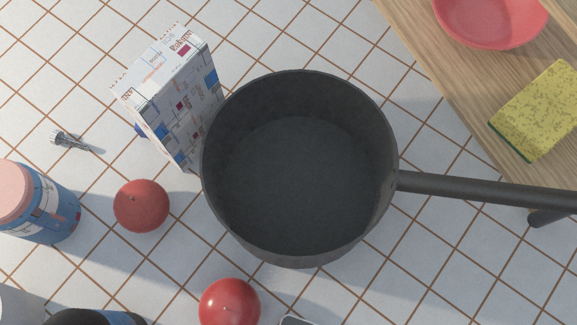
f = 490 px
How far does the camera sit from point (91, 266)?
It's about 57.0 cm away.

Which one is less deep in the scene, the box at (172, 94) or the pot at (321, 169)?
The box is closer to the camera.

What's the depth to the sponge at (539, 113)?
The camera is 56.4 cm from the sponge at (539, 113).

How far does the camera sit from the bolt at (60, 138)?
Estimated at 60.7 cm.

